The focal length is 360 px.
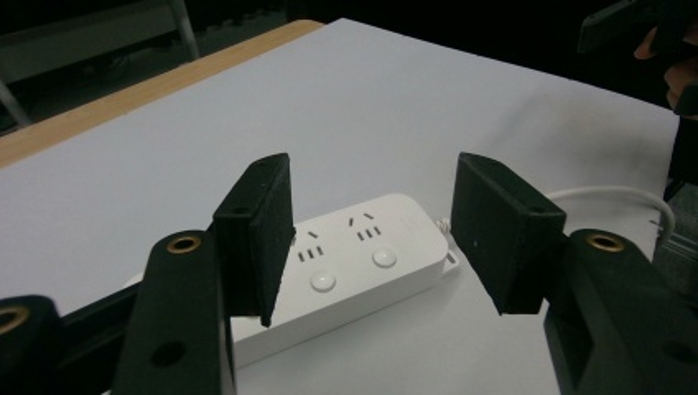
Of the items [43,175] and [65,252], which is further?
[43,175]

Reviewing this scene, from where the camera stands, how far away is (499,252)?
8.7 cm

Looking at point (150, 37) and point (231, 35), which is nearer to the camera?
point (150, 37)

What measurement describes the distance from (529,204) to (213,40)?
245.1 cm

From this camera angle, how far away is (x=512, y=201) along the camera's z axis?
0.271 ft

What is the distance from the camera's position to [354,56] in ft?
1.688

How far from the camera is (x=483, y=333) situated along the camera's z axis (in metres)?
0.226

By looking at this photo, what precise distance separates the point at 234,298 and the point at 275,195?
2.7 centimetres

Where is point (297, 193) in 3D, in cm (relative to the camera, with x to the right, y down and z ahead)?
(-4.6, -0.4, 31.7)

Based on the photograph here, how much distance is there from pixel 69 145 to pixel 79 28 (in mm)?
1354

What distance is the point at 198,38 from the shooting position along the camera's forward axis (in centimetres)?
211.2

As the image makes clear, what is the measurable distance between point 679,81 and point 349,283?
305 millimetres

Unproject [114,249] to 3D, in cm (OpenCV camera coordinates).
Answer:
(-18.1, 4.0, 27.4)

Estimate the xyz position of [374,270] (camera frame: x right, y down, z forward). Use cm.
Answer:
(1.6, 4.6, 22.4)

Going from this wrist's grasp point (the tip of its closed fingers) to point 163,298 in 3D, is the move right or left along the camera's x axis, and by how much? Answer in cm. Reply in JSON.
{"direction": "left", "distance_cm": 3.6}

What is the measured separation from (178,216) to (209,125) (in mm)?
133

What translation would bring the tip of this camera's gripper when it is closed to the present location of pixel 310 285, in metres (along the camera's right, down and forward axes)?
(-0.028, 0.058, 0.109)

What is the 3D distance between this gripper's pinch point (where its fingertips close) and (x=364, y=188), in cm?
21.3

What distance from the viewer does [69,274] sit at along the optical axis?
10.15 inches

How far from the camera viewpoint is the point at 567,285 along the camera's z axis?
7.5cm

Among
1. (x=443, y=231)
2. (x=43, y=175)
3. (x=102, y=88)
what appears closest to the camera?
(x=443, y=231)

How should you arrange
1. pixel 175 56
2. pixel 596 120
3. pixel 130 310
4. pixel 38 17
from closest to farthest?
pixel 130 310, pixel 596 120, pixel 38 17, pixel 175 56

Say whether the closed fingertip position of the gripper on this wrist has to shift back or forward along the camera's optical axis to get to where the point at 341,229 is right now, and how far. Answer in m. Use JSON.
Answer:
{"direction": "forward", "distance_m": 0.139}

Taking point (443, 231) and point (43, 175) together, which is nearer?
point (443, 231)

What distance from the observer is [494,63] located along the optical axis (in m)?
0.497

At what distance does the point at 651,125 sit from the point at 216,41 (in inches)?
89.70

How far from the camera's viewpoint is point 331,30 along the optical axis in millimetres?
590
